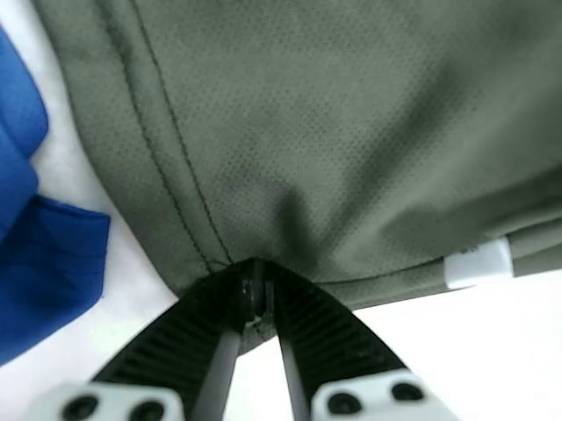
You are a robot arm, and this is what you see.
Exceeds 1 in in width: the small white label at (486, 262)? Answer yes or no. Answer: no
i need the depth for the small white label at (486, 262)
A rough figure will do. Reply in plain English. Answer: Its depth is about 6 in.
